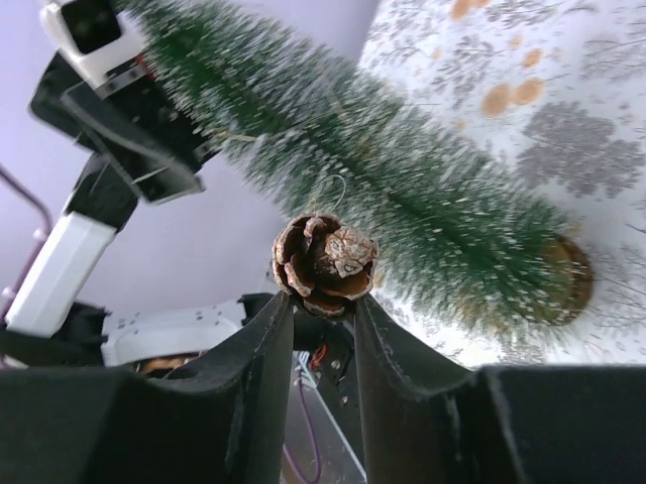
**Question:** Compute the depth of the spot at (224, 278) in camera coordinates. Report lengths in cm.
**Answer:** Around 92.1 centimeters.

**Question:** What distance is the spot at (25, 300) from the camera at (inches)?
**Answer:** Around 17.7 inches.

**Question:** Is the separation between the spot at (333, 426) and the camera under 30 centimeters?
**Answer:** No.

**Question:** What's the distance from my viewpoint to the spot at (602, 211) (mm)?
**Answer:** Around 341 millimeters.

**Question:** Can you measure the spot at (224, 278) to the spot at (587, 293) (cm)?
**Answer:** Around 74.8 centimeters.

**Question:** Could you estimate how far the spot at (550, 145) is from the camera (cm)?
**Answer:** Around 39.3 centimeters.

